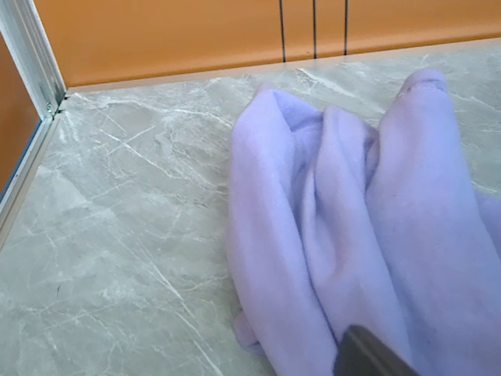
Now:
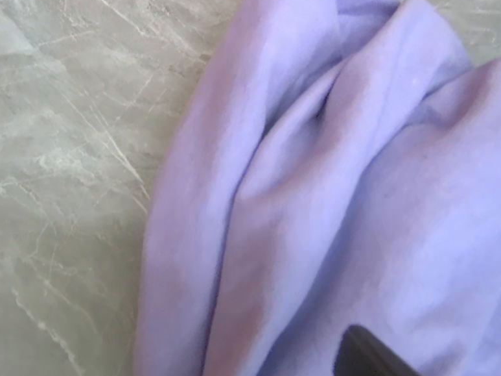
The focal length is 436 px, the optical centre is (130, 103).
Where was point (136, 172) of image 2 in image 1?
[177, 292]
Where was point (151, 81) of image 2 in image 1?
[181, 215]
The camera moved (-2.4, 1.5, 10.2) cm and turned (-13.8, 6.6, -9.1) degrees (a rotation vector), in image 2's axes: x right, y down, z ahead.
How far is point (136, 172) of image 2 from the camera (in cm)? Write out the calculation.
Match in image 1: (177, 292)
Lens distortion: small, but non-square pixels can throw off triangulation
Depth by eye ≈ 27.1 cm
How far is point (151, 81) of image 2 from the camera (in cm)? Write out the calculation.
Match in image 1: (181, 215)
Lens distortion: small, but non-square pixels can throw off triangulation
Depth by eye ≈ 31.8 cm
